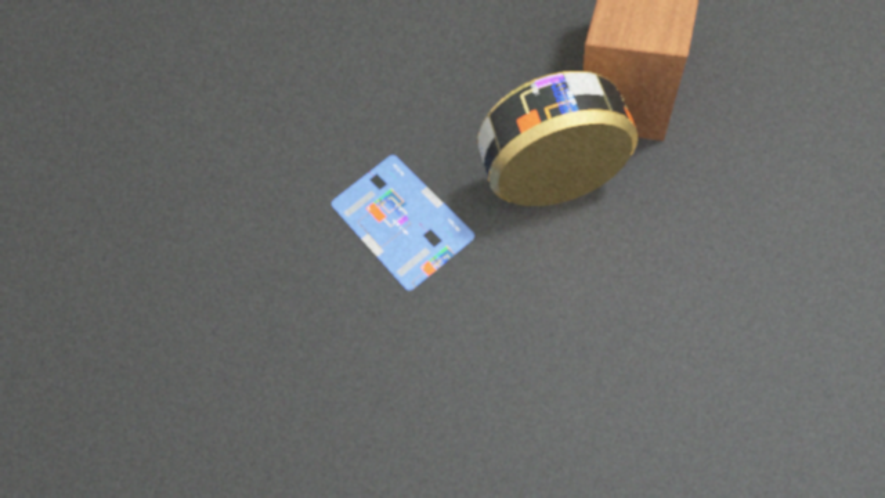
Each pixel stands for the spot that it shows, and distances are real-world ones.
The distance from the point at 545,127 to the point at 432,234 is 0.11 m.
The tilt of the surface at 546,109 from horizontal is 9 degrees.
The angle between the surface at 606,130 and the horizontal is 89 degrees.
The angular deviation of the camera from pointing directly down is 27 degrees.
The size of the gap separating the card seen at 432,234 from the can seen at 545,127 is 0.03 m.
